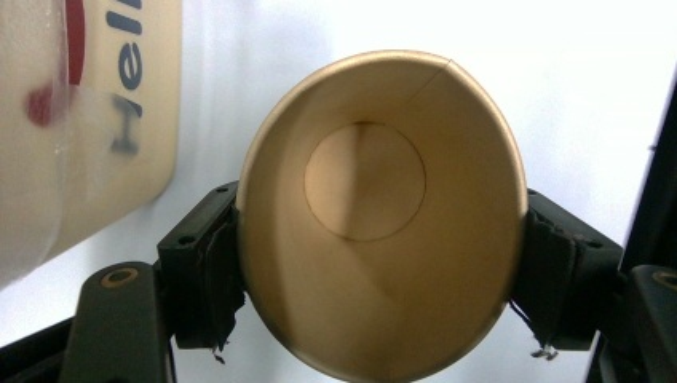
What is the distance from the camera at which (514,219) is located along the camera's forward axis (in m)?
0.073

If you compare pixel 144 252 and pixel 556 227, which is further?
pixel 144 252

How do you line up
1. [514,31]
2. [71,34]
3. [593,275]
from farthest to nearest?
[514,31], [71,34], [593,275]

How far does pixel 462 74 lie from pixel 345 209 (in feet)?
0.296

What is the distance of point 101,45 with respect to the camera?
96 mm

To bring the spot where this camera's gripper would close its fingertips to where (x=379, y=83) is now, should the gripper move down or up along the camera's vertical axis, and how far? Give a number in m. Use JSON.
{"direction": "up", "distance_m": 0.032}

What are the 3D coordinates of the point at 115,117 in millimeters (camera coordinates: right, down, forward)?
(-70, -23, 108)

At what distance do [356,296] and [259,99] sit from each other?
0.348 feet

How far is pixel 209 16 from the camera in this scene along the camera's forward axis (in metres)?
0.156

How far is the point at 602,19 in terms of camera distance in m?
0.163

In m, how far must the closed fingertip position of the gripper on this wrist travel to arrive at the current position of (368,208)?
0.033

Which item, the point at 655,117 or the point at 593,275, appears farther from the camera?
the point at 655,117

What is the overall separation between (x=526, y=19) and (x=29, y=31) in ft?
0.601

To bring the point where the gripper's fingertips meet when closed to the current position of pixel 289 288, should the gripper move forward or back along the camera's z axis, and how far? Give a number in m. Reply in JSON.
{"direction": "back", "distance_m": 0.026}

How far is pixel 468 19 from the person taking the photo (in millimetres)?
161

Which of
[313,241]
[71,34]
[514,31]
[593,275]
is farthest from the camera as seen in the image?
[514,31]

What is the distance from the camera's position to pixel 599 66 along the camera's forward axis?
167 millimetres

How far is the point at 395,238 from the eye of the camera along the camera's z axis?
0.140 m

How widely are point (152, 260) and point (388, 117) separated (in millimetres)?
141

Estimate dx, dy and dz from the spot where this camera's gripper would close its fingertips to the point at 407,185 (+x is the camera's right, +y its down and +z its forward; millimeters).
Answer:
(19, -10, 28)

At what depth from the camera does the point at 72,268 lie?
0.176 meters

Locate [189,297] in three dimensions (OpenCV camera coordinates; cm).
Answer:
(-2.9, 2.1, 6.7)

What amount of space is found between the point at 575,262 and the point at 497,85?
0.127 m

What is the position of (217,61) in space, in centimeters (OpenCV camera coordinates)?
(-5.6, -6.1, 16.0)

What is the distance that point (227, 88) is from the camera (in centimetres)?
16.3

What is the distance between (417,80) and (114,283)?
0.072 meters

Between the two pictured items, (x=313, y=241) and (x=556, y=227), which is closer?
(x=556, y=227)
